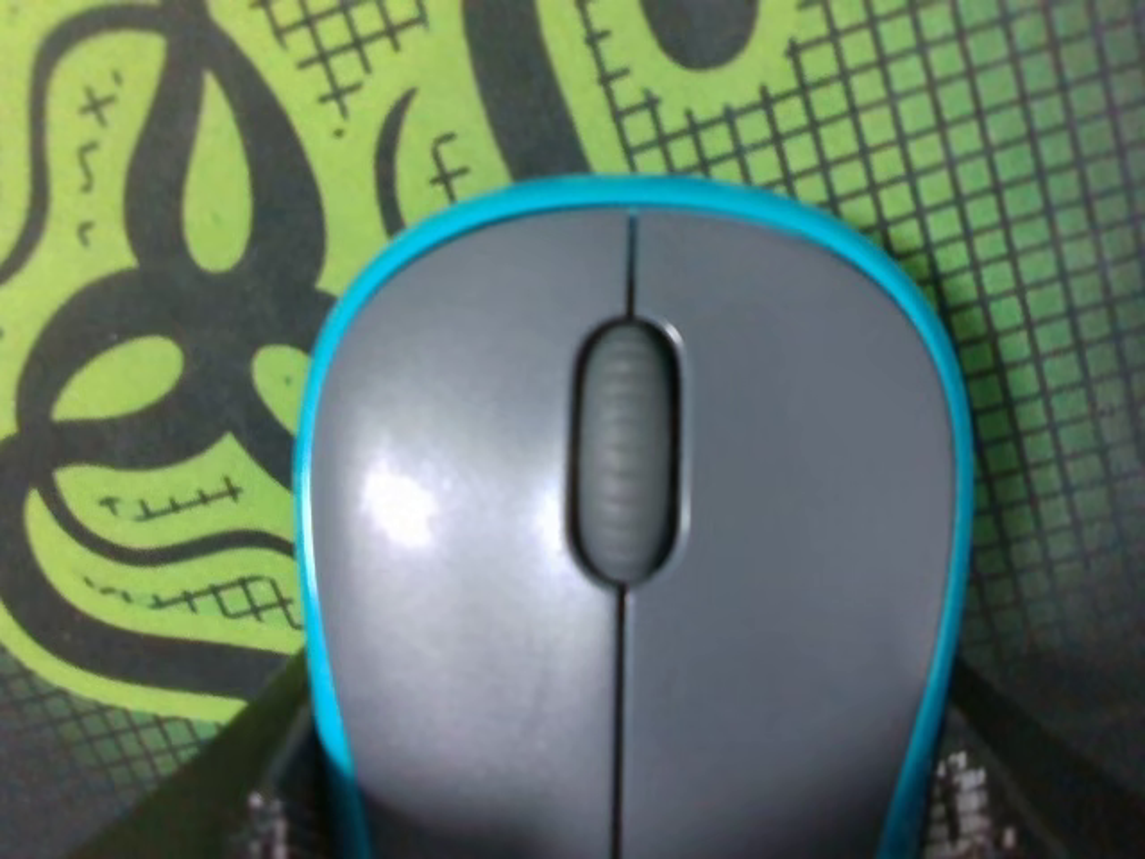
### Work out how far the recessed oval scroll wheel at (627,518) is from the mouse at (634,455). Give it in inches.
Looks like 0.2 in.

